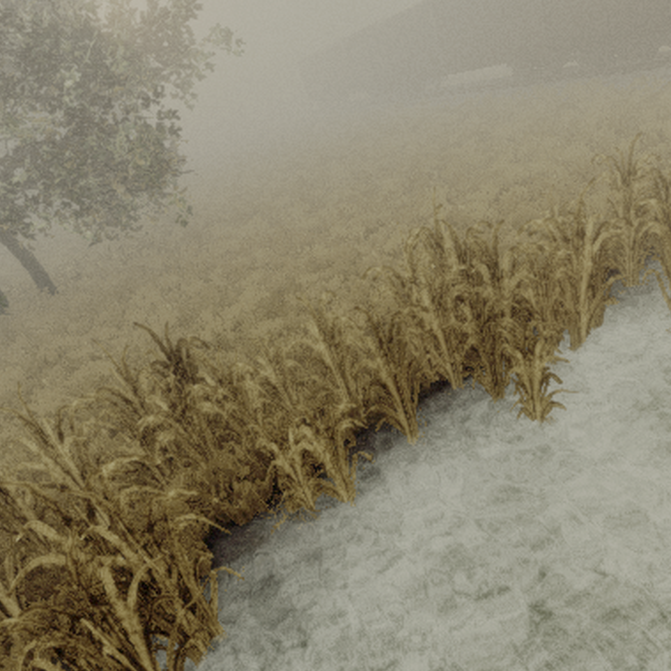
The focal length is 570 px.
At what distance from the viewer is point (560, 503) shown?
4.96m

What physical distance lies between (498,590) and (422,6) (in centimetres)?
3245

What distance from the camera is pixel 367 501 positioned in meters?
5.76

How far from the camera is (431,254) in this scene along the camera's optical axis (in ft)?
22.5

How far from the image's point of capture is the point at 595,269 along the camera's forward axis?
628 centimetres

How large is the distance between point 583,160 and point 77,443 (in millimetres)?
10417

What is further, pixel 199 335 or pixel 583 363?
pixel 199 335

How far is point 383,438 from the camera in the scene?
6.51 metres

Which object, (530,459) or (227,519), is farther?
(227,519)

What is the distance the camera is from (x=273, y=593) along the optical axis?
5.13 metres

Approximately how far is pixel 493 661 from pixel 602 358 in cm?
389

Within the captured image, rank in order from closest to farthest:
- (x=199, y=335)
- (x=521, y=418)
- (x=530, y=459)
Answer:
(x=530, y=459) < (x=521, y=418) < (x=199, y=335)

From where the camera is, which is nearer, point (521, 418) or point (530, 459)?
point (530, 459)

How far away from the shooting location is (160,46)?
1709 cm

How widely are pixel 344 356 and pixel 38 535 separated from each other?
11.3 ft

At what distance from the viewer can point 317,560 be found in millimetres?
5291

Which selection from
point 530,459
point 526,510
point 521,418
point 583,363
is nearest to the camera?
point 526,510

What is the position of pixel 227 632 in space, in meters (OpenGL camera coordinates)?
(-0.89, -2.56, -4.94)

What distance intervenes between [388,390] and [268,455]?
1620mm

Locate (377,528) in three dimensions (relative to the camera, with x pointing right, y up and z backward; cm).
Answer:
(44, -187, -541)

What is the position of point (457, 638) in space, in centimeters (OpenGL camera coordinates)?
(97, -235, -423)

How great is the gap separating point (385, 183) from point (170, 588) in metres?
13.8

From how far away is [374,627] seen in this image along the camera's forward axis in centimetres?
453
